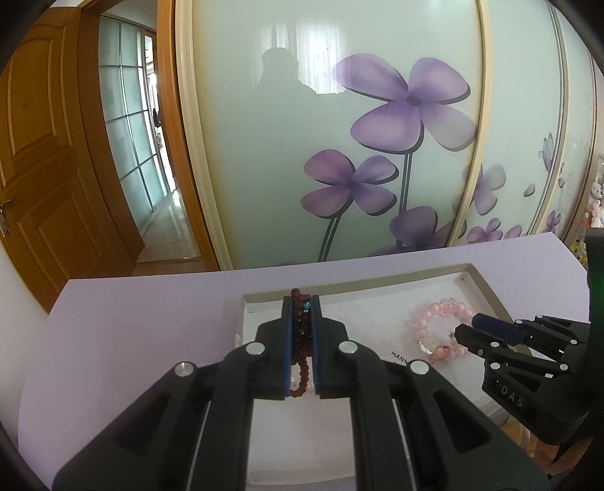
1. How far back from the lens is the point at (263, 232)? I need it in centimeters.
~66.6 cm
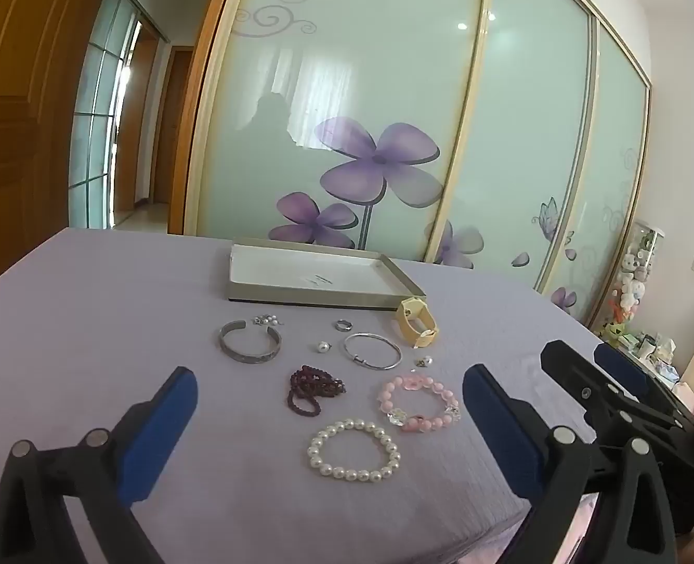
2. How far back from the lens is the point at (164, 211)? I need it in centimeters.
~325.1 cm
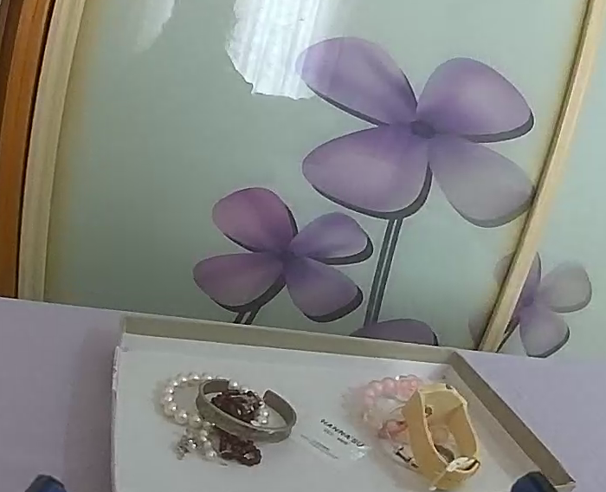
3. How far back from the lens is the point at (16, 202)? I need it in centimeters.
~66.9 cm
